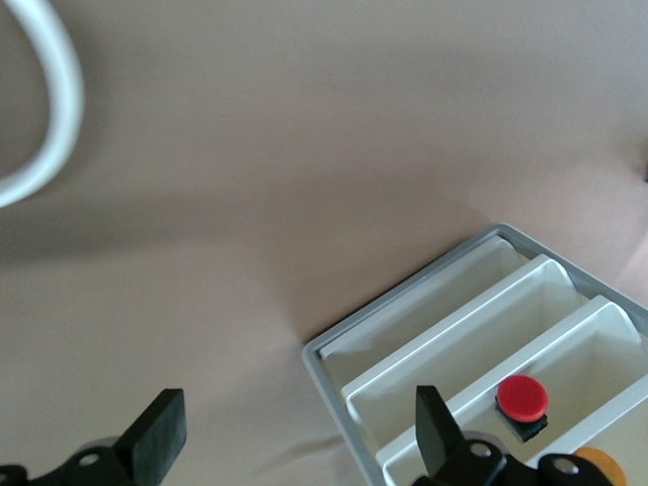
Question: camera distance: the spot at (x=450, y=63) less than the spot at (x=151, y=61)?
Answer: No.

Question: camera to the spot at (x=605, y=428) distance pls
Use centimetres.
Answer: 30.7

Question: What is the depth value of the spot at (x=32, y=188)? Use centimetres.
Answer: 24.3

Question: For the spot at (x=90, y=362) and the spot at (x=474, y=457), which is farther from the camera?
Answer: spot at (x=90, y=362)

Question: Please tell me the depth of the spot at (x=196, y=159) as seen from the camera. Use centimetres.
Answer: 29.1

